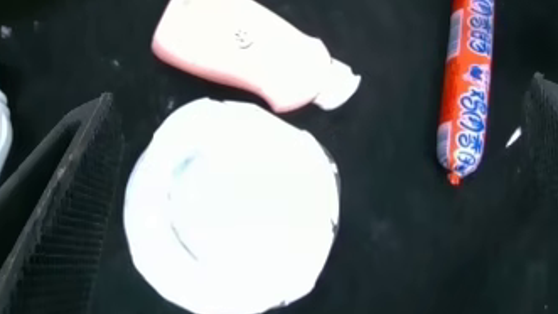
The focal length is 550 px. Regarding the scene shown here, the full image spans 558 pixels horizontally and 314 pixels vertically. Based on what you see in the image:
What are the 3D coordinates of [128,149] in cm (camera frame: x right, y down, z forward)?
(-7.6, -0.4, 27.5)

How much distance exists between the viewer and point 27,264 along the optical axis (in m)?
0.078

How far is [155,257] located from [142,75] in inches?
3.91

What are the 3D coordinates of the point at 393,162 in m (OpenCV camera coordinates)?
(0.069, 0.003, 0.328)

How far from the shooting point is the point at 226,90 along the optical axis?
30.5 centimetres

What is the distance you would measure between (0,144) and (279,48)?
0.475 feet

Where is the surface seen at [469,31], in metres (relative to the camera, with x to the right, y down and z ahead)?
(0.126, -0.083, 0.354)

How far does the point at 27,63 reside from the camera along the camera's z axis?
10.70 inches

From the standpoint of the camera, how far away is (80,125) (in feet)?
0.339

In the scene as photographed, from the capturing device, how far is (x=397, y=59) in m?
0.355

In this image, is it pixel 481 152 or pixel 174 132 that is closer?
pixel 174 132

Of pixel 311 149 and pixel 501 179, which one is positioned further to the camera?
pixel 501 179

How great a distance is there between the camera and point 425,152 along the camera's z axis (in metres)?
0.338

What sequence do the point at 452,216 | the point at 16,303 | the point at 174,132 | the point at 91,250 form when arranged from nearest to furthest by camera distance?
the point at 16,303 < the point at 91,250 < the point at 174,132 < the point at 452,216

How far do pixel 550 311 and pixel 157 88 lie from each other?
0.266 m

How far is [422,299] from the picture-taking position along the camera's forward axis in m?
0.305

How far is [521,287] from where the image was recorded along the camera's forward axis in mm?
330

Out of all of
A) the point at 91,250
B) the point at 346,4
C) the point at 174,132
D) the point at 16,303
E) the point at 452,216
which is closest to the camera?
the point at 16,303

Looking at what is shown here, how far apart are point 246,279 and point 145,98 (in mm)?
109

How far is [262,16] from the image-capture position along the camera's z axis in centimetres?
29.6

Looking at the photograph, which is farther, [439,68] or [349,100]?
[439,68]

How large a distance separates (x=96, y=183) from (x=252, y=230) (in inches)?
6.06

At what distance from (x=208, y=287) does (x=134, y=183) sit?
59 mm
